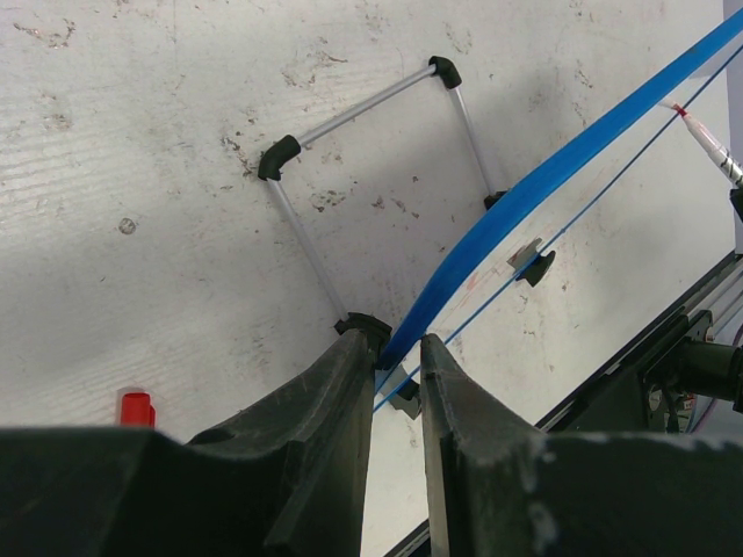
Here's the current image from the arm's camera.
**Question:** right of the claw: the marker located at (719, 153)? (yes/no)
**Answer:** Yes

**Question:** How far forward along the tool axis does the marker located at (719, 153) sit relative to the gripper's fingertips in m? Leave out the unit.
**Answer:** 0.181

